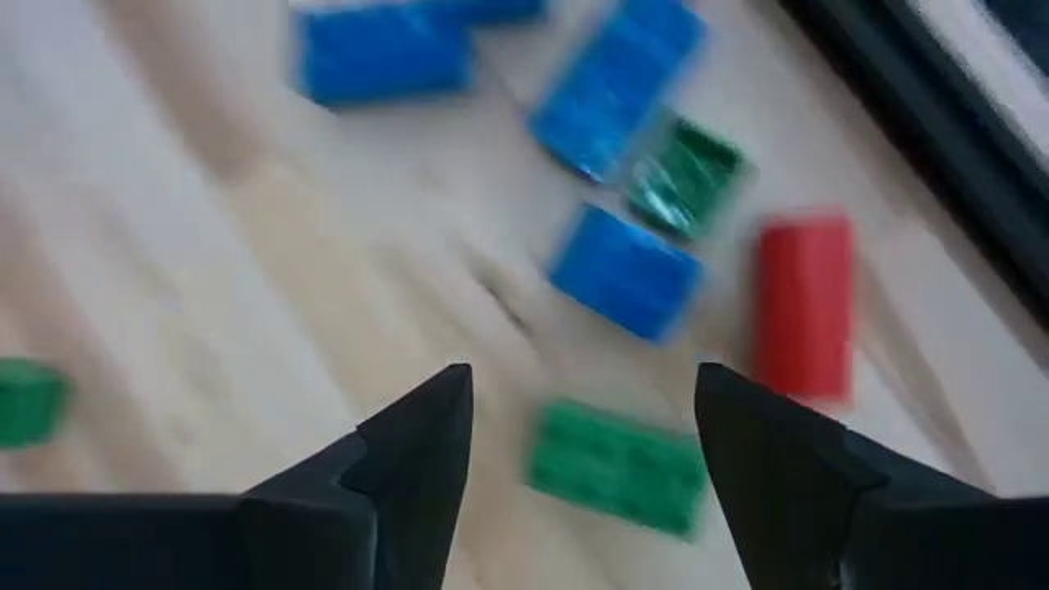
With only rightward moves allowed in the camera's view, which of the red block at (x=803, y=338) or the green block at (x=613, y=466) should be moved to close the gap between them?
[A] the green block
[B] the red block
A
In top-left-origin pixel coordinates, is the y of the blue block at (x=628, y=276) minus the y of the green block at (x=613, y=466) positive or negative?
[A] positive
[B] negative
B
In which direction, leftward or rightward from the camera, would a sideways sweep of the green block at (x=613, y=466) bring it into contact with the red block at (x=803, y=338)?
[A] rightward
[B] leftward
A
